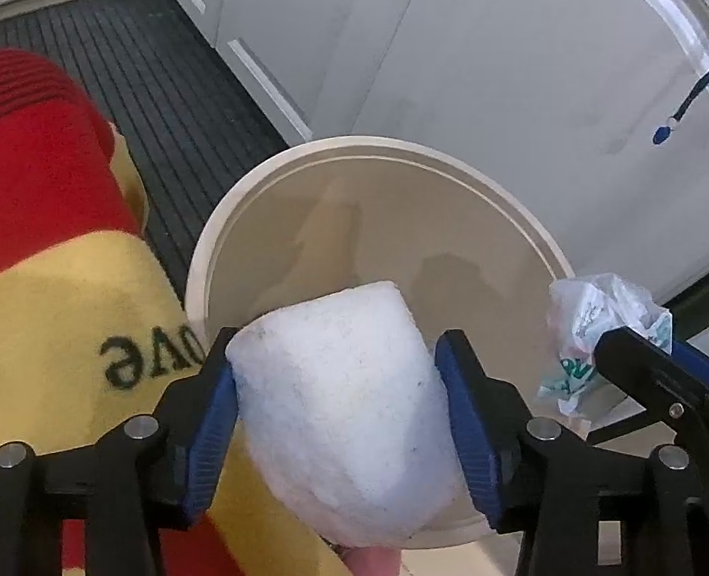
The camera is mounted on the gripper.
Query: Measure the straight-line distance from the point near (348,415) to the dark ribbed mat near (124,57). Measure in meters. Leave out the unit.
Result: 1.070
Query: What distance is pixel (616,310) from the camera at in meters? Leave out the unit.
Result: 0.152
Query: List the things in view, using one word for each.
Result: gripper, bin, clothing, mat, wrapper, cable
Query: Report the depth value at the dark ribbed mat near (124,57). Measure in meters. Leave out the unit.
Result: 0.859
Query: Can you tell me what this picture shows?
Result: A gripper holds a soft white object over a round beige bin, with someone in red and yellow clothing beside it and a crumpled plastic wrapper on the right.
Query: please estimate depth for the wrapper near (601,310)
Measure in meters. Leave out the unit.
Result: 0.154
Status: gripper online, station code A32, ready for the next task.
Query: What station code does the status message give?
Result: The station code is A32.
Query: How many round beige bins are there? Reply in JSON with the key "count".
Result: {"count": 1}
